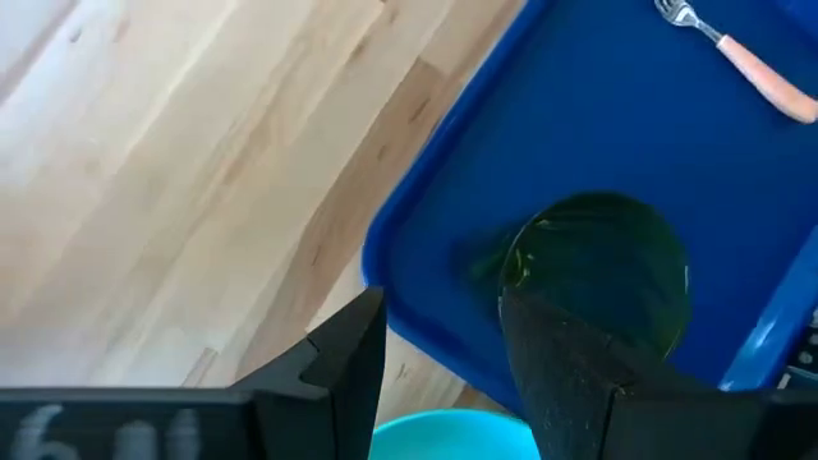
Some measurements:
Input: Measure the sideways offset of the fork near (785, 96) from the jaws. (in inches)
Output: 12.8in right
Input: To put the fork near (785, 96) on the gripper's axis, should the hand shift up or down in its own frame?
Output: up
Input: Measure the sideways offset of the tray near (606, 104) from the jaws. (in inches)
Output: 6.2in right
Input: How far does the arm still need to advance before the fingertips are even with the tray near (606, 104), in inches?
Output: about 10.8in
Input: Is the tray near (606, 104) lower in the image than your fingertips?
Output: no
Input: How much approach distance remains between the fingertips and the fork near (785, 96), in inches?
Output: about 11.5in
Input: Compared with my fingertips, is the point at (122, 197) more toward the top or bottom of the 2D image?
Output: top
